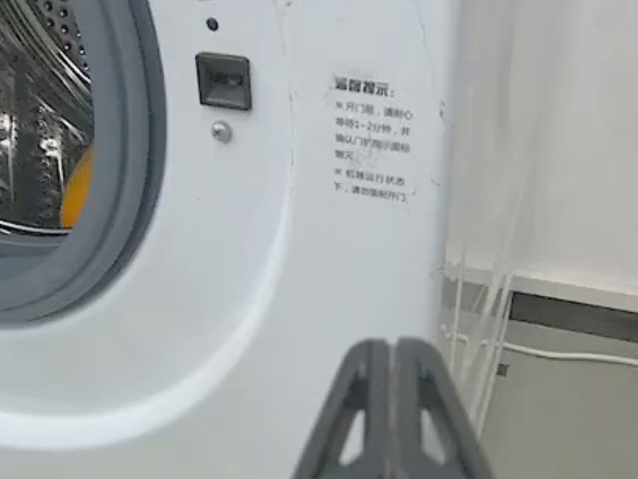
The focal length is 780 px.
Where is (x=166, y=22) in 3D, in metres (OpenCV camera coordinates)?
(-0.063, -0.089, 0.347)

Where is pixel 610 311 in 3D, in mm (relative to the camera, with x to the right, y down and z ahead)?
(332, 78, 855)

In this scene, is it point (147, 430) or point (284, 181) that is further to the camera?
point (147, 430)

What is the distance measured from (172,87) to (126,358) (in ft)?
0.548

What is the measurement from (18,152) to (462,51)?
1.266 feet

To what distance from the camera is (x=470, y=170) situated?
0.346m

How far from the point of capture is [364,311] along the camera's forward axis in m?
0.348

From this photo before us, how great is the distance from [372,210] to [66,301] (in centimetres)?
20.5

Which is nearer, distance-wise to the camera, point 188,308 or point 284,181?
point 284,181

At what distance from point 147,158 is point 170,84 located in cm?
3.9

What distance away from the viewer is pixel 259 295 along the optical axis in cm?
37.1

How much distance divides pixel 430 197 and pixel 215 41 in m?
0.112

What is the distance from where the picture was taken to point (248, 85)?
1.124 ft

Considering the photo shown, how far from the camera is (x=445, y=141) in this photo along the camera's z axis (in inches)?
11.92

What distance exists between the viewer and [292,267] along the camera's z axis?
0.352 m

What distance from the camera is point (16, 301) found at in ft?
1.492

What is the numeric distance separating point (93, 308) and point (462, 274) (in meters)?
0.206

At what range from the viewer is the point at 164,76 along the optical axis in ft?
1.175

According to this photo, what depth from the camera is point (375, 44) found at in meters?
0.296

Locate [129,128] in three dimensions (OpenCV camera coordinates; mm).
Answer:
(-85, -49, 372)
